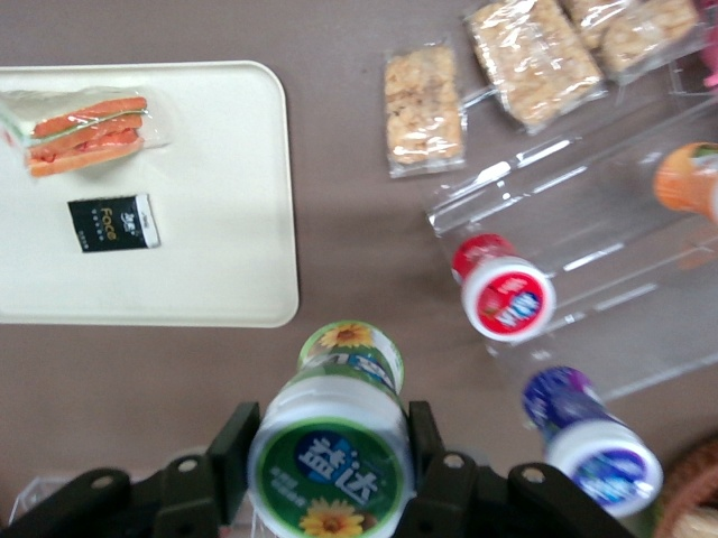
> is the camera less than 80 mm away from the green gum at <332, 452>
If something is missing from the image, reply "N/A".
No
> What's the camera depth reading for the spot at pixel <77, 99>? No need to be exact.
Close to 371 mm.
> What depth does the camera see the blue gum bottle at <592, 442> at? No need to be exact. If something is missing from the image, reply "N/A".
Estimated at 240 mm.
